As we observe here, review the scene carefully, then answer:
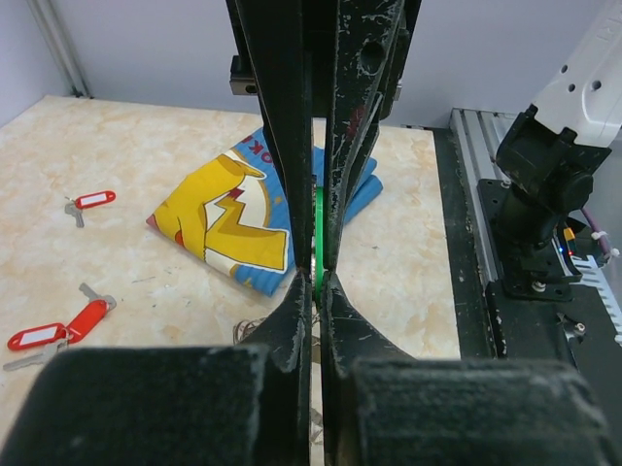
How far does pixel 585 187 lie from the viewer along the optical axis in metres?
0.348

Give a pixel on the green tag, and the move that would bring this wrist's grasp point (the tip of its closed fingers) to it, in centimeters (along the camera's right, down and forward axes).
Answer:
[318, 228], offset (0.0, -2.1, -1.0)

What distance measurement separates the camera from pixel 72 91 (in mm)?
747

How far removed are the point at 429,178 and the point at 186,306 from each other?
36.8 cm

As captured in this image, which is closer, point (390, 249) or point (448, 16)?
point (390, 249)

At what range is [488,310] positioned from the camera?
40.3cm

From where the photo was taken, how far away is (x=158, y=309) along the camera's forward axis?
1.256 feet

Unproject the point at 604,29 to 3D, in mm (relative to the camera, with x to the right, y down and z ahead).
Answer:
(226, -160, 295)

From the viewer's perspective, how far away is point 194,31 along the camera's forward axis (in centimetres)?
65.2

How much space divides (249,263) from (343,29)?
30.8 centimetres

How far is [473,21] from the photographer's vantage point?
58.1cm

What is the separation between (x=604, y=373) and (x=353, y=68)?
0.376m

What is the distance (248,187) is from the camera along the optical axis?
0.482 meters

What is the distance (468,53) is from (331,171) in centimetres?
60.5

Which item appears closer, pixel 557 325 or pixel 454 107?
pixel 557 325

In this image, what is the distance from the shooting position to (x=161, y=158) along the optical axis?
0.564 m

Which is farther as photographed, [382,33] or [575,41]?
[575,41]

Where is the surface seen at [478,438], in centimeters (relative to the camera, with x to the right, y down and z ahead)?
(1.3, 1.6, 3.0)
